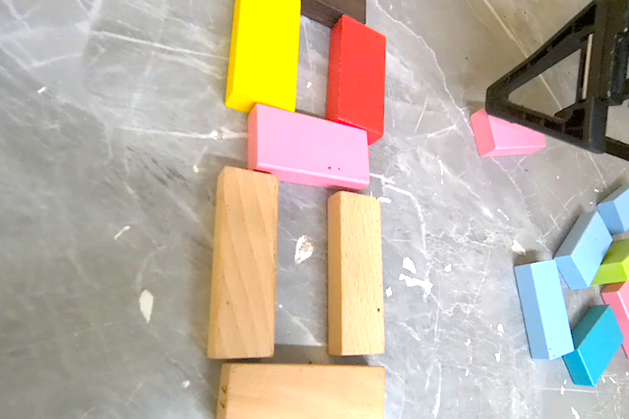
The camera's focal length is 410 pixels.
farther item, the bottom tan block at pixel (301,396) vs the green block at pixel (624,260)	The green block
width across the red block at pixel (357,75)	3.2 centimeters
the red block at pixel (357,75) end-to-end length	5.9 centimeters
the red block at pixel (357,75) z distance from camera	22.1 centimeters
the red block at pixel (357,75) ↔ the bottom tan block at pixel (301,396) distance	15.5 centimeters
